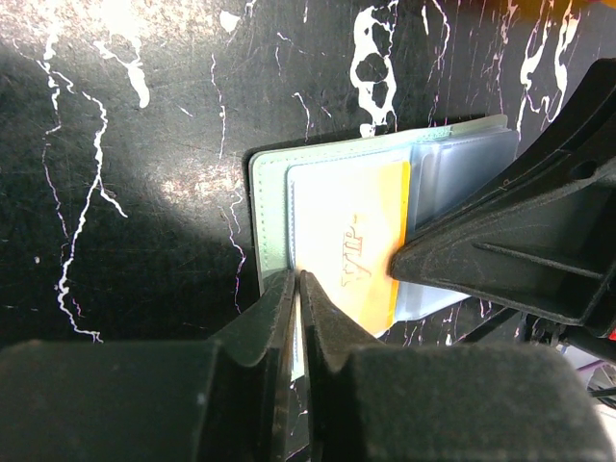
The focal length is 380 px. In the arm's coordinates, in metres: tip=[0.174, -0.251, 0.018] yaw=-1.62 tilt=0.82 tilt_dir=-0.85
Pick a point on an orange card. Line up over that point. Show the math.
Orange card: at (371, 240)
Going straight down, the gripper lands at: (296, 280)
Error right in the image ≈ 0.034 m
Error up in the image ≈ 0.012 m
Image right, in the arm's axes = (cos(yaw), sin(yaw)) = (cos(-1.62), sin(-1.62)) = (-0.049, -0.999)
Image up, in the arm's axes = (-sin(yaw), cos(yaw)) = (0.999, -0.049)
Move = error right × image right + error up × image up = 0.034 × (-0.049, -0.999) + 0.012 × (0.999, -0.049) = (0.010, -0.035) m
Goal = tip + move = (0.174, -0.251) + (0.010, -0.035) = (0.184, -0.286) m
Length of the move = √(0.010² + (-0.035)²) = 0.036 m
Lined up already (within 0.02 m)? 0.036 ≥ 0.02, so no
